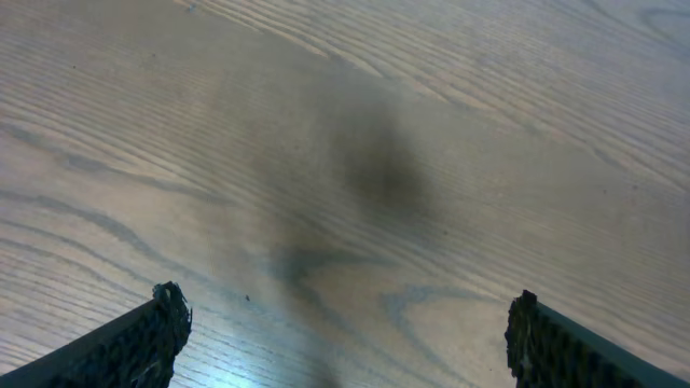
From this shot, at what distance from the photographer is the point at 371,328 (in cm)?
28.2

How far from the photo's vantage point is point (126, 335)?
0.249ft

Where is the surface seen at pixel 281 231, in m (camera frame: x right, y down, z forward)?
(-0.056, 0.031, 0.299)

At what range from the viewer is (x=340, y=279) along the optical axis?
0.29 metres

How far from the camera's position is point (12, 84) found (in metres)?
0.31

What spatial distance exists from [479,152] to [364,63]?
15.1 cm

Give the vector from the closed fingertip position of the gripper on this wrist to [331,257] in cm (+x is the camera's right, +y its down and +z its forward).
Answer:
(-1.3, 1.9, 20.2)

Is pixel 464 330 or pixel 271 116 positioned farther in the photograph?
pixel 271 116

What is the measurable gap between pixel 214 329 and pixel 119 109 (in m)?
0.22

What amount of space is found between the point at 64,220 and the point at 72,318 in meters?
0.08

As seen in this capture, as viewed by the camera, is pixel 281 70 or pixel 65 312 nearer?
pixel 65 312

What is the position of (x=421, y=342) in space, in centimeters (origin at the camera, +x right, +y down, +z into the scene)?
(6.0, 12.0, 28.3)

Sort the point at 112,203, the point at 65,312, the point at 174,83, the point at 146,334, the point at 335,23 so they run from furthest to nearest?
1. the point at 335,23
2. the point at 174,83
3. the point at 112,203
4. the point at 65,312
5. the point at 146,334

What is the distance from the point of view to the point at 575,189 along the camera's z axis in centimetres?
35.1

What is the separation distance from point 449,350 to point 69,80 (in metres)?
0.41

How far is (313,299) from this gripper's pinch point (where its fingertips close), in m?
0.20

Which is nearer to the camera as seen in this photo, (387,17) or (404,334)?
(404,334)

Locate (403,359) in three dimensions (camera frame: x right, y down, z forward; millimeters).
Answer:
(45, 131, 278)

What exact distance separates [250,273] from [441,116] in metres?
0.24

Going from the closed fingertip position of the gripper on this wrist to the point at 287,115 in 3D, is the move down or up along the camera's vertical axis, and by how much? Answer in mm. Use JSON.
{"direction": "up", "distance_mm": 110}

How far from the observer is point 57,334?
0.25 m

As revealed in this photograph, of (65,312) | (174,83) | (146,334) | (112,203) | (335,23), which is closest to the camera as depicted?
(146,334)

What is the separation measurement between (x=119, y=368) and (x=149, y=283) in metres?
0.23

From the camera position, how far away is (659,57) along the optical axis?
0.43 m

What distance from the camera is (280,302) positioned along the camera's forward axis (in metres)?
0.28

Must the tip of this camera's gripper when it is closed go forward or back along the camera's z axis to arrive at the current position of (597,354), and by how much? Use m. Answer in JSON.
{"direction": "back", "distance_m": 0.029}

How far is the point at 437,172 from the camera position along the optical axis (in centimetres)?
33.7
